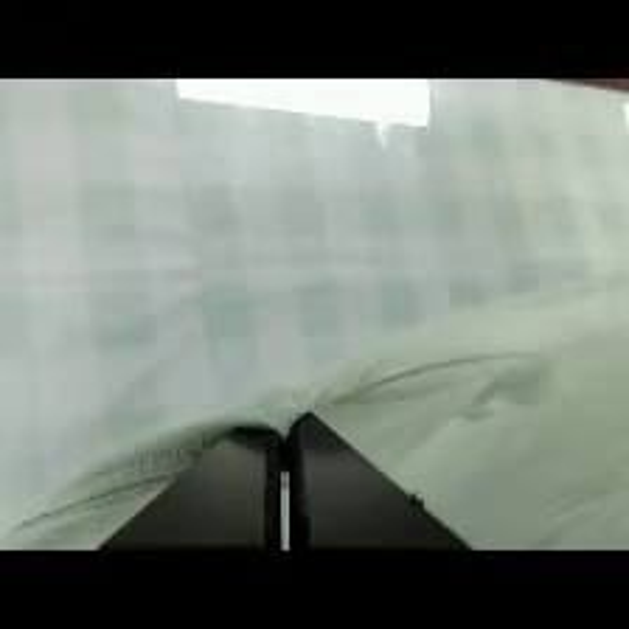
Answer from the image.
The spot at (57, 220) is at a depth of 0.448 m.
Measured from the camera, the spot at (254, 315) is 0.495 m away.
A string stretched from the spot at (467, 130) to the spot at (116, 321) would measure 0.402 m.
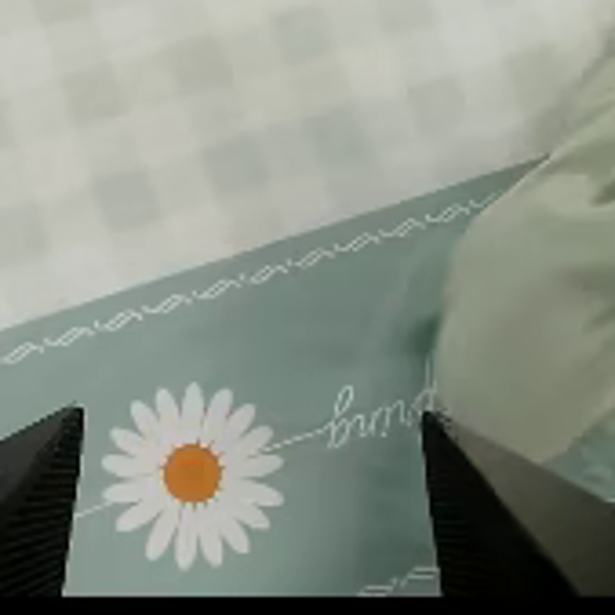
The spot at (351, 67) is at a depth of 0.631 m.
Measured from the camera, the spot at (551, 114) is 0.651 m away.
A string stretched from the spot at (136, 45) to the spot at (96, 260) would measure 0.156 m.
